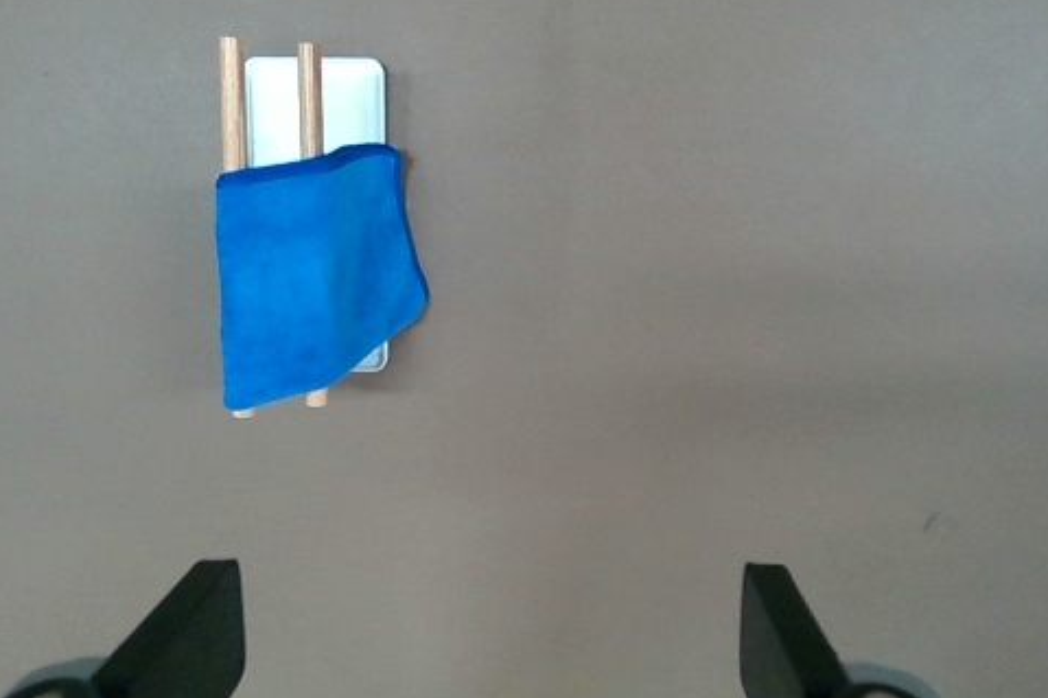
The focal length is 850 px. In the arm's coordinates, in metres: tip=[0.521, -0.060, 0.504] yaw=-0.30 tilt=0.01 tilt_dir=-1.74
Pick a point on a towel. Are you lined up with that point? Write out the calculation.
Towel: at (322, 278)
Spot straight below the gripper: (531, 307)
Error right in the image ≈ -0.136 m
Error up in the image ≈ 0.034 m
Image right, in the arm's axes = (cos(yaw), sin(yaw)) = (cos(-0.30), sin(-0.30)) = (0.955, -0.296)
Image up, in the arm's axes = (-sin(yaw), cos(yaw)) = (0.296, 0.955)
Move = error right * image right + error up * image up = -0.136 * (0.955, -0.296) + 0.034 * (0.296, 0.955) = (-0.120, 0.073) m
Target = tip + move = (0.521, -0.060) + (-0.120, 0.073) = (0.401, 0.013) m
Distance to move = sqrt((-0.120)^2 + 0.073^2) = 0.140 m
Lined up (within 0.02 m)? 0.140 >= 0.02, so no
